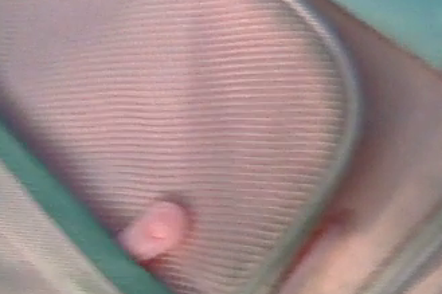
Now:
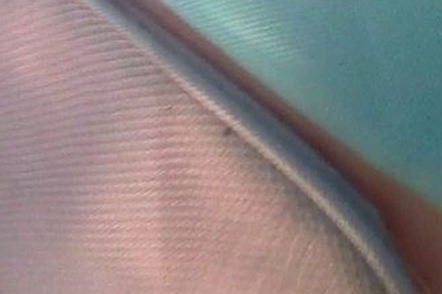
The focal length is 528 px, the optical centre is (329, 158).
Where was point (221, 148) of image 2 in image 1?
out of view
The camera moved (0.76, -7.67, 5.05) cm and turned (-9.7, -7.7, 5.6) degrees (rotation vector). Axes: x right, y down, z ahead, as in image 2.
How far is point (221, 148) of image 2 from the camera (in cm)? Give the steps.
In image 1: out of view, so can't triangulate
Depth by eye ≈ 10.6 cm
